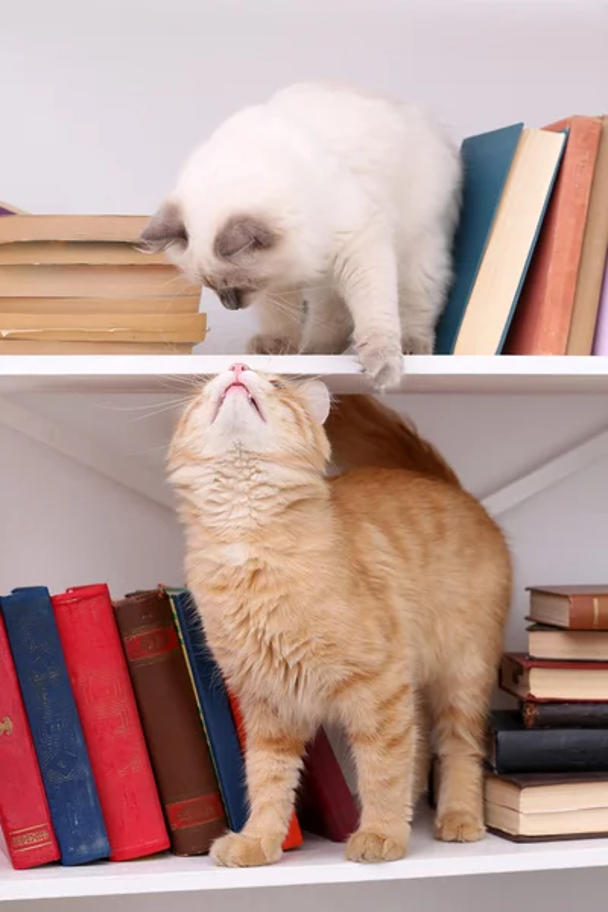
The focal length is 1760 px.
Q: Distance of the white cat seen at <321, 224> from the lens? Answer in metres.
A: 1.39 m
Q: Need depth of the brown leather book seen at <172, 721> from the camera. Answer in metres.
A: 1.38 m
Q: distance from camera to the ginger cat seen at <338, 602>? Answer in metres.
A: 1.34 m
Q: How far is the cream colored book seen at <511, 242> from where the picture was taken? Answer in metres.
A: 1.40 m
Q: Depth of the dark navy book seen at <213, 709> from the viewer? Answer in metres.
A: 1.39 m
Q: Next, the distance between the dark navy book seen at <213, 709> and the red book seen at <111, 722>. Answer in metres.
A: 0.08 m
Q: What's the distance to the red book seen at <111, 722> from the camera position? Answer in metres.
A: 1.36 m
